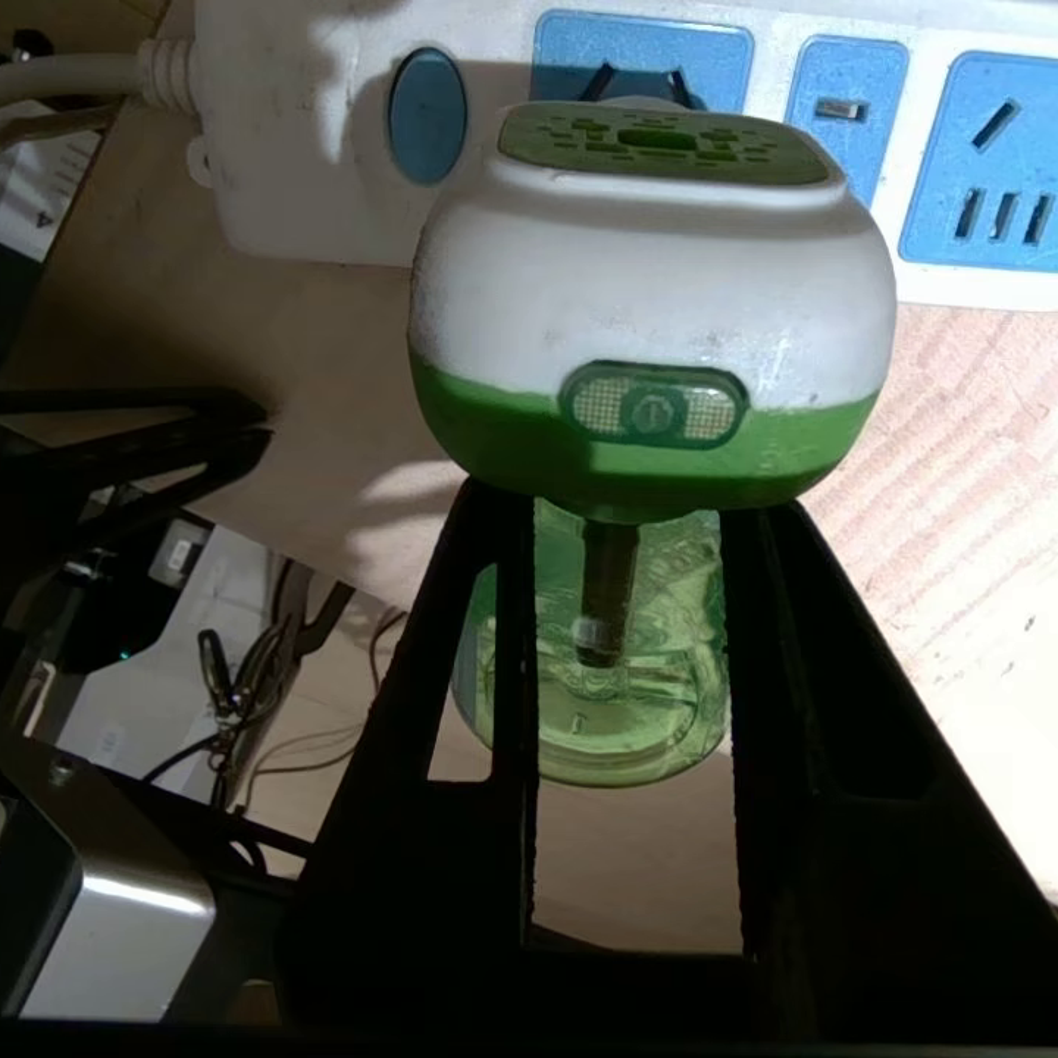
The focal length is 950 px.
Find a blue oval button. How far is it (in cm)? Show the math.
Location: (428, 112)
Edge pixels: (388, 116), (466, 116)
Apparent size = 466 - 388 = 78 px
True size ≈ 1.5 cm
Depth = focal length * true size / apparent size = 950 * 1.5 / 78 = 18.3 cm
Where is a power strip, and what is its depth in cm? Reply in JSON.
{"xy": [1016, 115], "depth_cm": 18.0}
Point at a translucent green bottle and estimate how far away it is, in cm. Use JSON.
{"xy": [637, 707], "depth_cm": 12.8}
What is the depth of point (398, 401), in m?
0.216
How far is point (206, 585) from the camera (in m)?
0.824
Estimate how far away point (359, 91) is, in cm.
17.7
